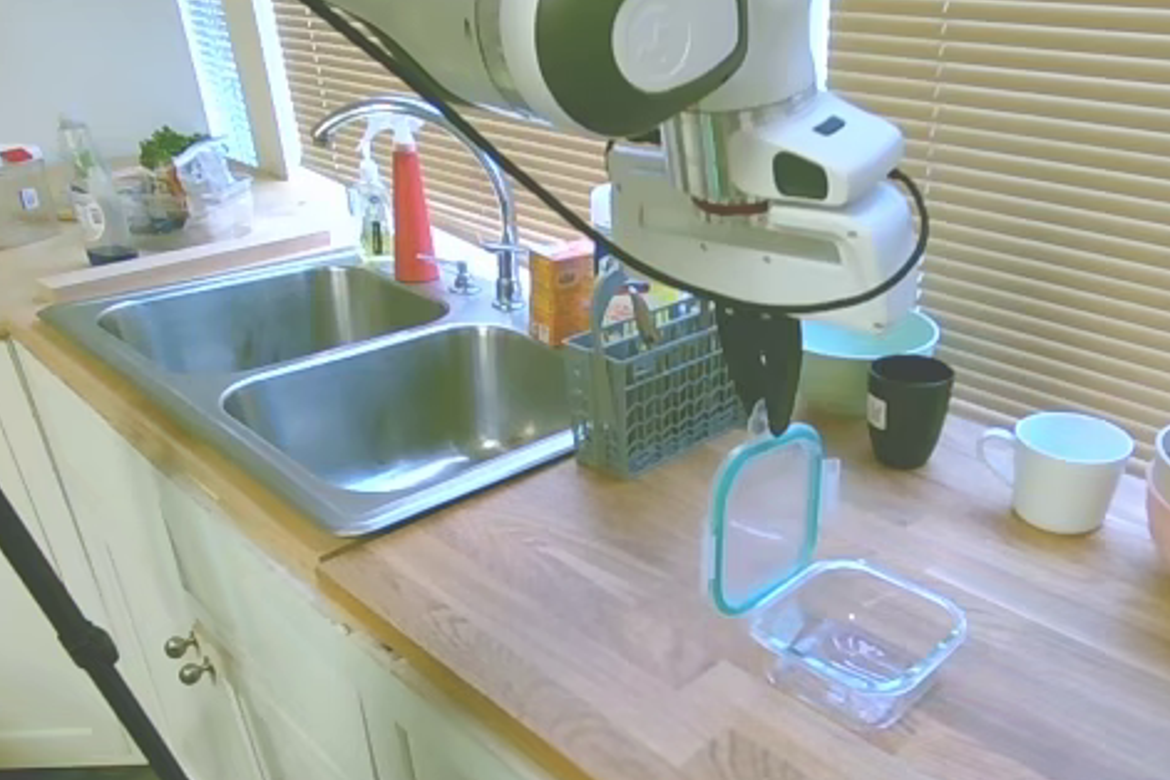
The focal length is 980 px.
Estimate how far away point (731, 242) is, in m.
0.568
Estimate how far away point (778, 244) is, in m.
0.550
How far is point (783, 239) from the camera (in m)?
0.547
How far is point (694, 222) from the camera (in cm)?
58.0
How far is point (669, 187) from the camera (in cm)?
57.2
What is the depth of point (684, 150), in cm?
51.7
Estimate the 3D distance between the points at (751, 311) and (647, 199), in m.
0.092
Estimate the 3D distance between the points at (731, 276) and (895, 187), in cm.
11.2
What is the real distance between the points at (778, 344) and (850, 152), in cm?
14.0
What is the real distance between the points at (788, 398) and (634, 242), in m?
0.140
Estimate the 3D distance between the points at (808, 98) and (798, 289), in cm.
10.2
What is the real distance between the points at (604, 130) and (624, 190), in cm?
15.5
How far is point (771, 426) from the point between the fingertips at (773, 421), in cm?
1.2
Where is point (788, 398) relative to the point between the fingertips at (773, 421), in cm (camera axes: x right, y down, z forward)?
0.8, -1.3, -1.9
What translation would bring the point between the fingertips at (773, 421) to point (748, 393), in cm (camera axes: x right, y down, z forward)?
-1.7, -1.7, -1.6
